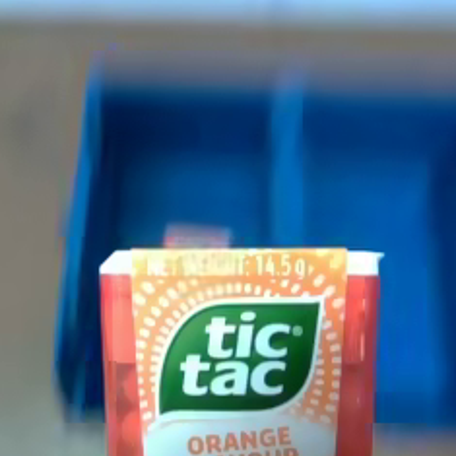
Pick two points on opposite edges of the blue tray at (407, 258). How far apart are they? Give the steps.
Real size ~ 16.4 cm
Edges: (402, 421), (413, 93)
Apparent size = sqrt((413 - 402)**2 + (421 - 93)**2) = 328 px
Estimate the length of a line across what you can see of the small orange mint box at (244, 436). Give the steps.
Real size ~ 3.3 cm
Edges: (107, 436), (371, 436)
Apparent size = 371 - 107 = 264 px
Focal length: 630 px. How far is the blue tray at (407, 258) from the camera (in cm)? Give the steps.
Distance from the camera = focal length * real size / apparent size = 630 * 16.4 / 328 = 31.5 cm
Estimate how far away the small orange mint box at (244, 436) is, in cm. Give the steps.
Distance from the camera = focal length * real size / apparent size = 630 * 3.3 / 264 = 7.9 cm
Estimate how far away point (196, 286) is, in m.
0.077
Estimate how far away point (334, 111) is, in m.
0.319
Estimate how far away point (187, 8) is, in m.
0.426
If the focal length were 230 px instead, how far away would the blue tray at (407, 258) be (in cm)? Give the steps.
Distance from the camera = focal length * real size / apparent size = 230 * 16.4 / 328 = 11.5 cm
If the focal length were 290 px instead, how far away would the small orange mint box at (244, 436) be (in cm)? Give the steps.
Distance from the camera = focal length * real size / apparent size = 290 * 3.3 / 264 = 3.6 cm
